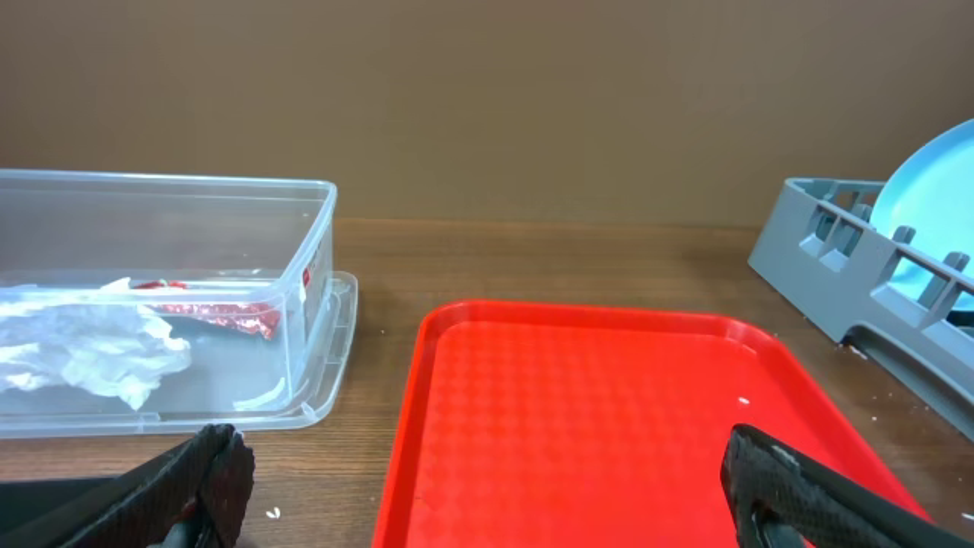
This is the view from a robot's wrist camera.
Operator: Quick one: lateral offset from the jaws to the red tray at 576,404? In m, please. A rough figure will do.
Robot: Laterally, the red tray at 576,404 lies away from the gripper tips by 0.06m right.
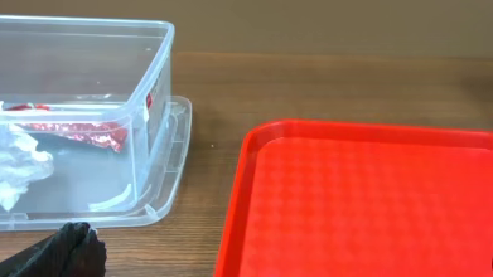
Operator: Quick one: lateral offset from the jaws to the red tray at 372,205? In m, please. A rough figure will do.
Robot: Laterally, the red tray at 372,205 lies away from the gripper tips by 0.06m right.
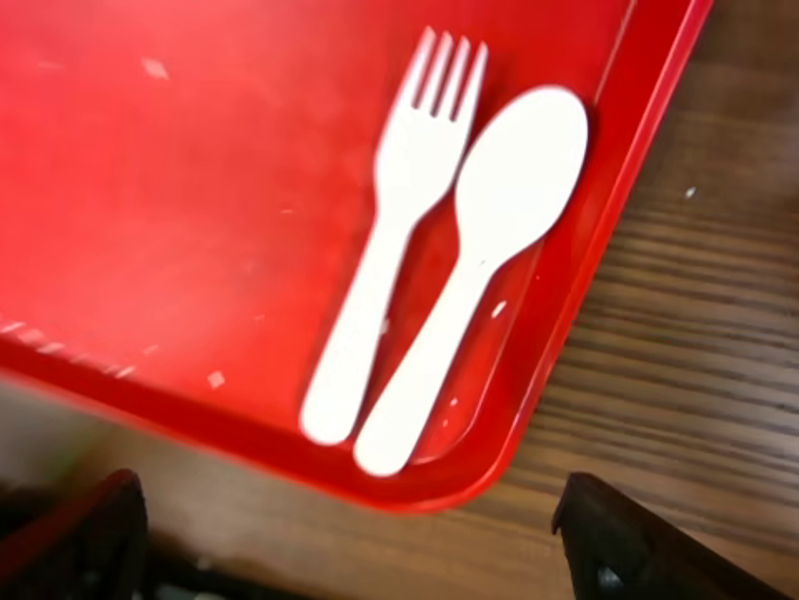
Operator: Quick one: lateral offset from the jaws to the red tray at 100,155? In m, please. A rough figure will do.
Robot: Laterally, the red tray at 100,155 lies away from the gripper tips by 0.10m left.
